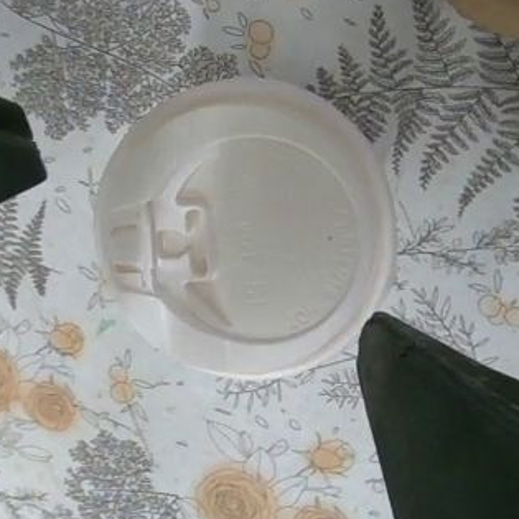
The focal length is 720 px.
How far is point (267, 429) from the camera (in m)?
0.336
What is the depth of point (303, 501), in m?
0.336
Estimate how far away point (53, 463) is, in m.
0.381
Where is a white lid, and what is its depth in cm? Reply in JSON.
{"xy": [244, 203], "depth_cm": 20.0}
